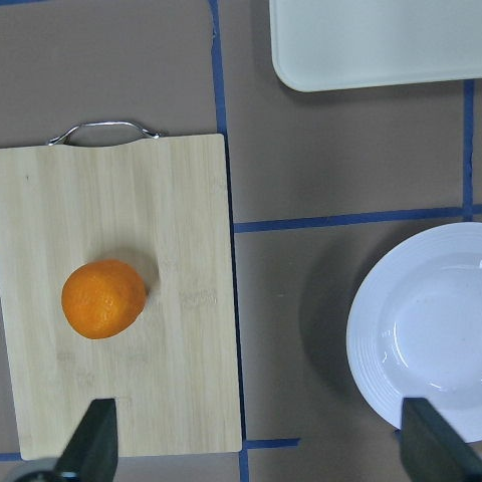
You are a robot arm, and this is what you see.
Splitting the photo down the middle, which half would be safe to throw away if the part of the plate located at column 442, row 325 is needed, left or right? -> left
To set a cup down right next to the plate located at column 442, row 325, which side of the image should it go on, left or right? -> right
